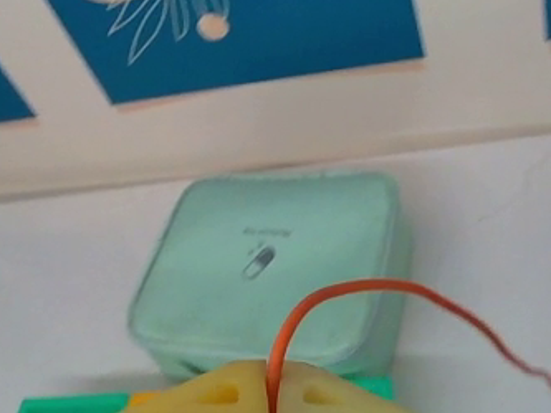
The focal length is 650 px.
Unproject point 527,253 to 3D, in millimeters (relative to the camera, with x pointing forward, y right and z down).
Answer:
(662, 253, 47)

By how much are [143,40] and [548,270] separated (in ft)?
1.686

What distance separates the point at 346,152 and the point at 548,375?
14.84 inches

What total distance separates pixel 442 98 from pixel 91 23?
1.391ft

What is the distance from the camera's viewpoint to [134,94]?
2.751 ft

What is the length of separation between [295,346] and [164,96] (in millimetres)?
401

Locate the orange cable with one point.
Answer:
(397, 286)

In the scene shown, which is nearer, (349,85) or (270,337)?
(270,337)

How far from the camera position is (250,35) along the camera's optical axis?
0.734 meters

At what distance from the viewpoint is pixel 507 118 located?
2.490 feet

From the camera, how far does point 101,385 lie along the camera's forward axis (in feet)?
2.368

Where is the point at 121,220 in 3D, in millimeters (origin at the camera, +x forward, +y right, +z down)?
(898, -213, 19)

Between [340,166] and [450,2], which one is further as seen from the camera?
[340,166]

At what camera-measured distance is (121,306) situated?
31.14 inches

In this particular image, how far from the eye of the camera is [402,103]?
0.769m

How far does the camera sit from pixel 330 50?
28.70 inches

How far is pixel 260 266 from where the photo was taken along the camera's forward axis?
0.646 meters

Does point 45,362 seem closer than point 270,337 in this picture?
No
